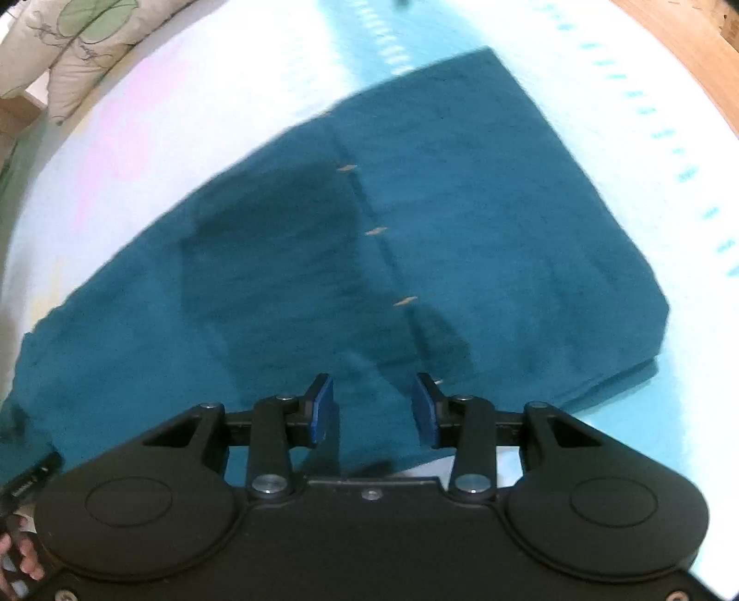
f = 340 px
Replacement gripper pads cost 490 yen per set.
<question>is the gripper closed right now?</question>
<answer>No, it's open.</answer>
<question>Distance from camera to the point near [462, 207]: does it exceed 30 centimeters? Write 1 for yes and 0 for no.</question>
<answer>0</answer>
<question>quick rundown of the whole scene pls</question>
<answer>A piece of teal fabric with a row of small tan marks is spread on a white sheet with pastel markings. A black two-finger gripper is in the foreground, and part of a hand shows at the lower left. There's a cream cushion-like item with a green leaf-like print at the upper left and wood-toned surfaces at the corners.</answer>
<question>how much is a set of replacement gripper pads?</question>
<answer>A set costs 490 yen.</answer>
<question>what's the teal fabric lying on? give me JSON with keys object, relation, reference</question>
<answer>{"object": "teal fabric", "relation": "on", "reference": "white sheet with pastel markings"}</answer>
